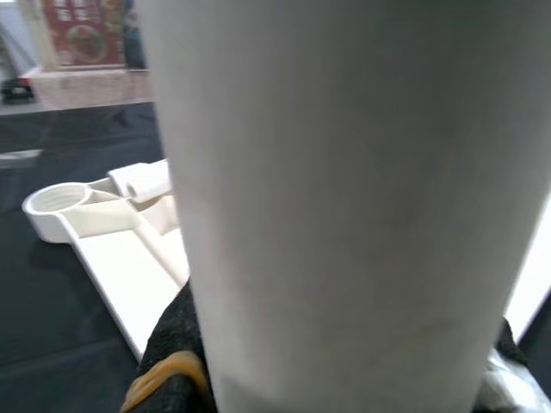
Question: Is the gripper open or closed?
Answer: The gripper looks open, with its dark fingers spread apart on either side of the large pale object.

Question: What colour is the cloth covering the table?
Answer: The cloth is black or very dark navy.

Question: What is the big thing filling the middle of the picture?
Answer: It is a smooth, pale grey or white tube-like object, seen very close up.

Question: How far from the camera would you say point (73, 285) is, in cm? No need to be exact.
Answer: 27

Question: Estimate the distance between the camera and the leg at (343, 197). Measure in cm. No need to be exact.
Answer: 4

